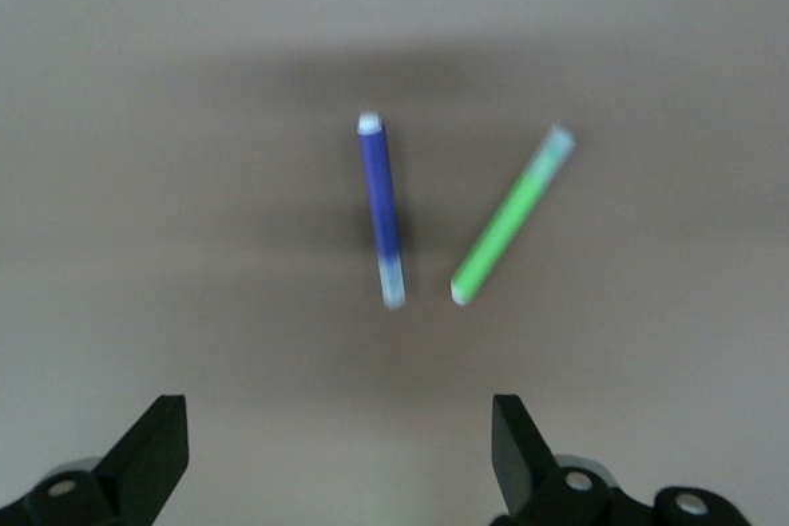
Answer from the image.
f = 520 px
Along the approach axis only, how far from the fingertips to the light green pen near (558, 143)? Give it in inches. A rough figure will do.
6in in the pointing direction.
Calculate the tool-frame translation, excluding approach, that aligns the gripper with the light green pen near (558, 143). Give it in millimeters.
You'd move 122mm right and 89mm up.
